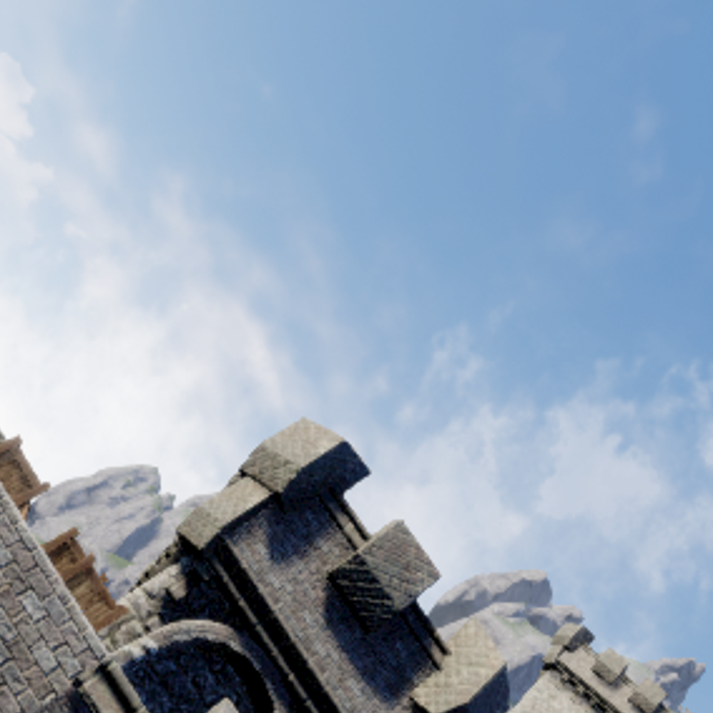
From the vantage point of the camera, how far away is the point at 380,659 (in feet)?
49.3

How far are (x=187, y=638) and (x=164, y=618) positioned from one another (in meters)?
0.59

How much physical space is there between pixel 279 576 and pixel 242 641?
4.39 feet

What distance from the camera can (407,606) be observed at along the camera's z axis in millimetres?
15746

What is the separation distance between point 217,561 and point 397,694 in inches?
165

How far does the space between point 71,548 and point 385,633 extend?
6.04 metres

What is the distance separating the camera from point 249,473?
15895 mm

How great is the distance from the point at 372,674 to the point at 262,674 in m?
2.08

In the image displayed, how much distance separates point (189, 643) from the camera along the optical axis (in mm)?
14717

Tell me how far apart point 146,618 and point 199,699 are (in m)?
4.55

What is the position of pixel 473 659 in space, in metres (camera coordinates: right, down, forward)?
(2.22, 5.88, 15.45)

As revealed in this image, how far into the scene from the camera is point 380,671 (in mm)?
14917

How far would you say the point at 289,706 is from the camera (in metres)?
14.5

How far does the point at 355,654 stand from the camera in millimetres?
14874

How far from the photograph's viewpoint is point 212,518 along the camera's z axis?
15.0 m

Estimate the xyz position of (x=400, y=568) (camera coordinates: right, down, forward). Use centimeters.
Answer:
(81, 411, 1539)

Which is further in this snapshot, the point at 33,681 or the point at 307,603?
the point at 307,603

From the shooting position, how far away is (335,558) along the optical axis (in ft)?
50.9

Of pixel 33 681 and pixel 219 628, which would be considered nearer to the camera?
pixel 33 681

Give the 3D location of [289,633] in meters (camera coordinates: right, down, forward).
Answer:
(-1.24, 5.09, 14.50)
